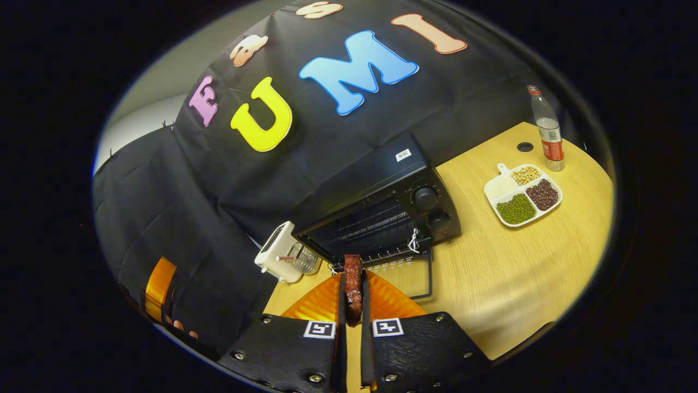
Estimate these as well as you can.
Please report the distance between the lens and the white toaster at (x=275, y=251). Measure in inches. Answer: 19.9 in.
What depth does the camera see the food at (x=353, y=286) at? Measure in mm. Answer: 106 mm.
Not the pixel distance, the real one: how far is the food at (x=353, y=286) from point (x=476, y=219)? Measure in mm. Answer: 304 mm.
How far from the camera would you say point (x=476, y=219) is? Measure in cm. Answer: 28.1 cm.
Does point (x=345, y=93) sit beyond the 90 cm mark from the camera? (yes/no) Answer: No.
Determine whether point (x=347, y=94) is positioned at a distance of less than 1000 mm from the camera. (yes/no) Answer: Yes.
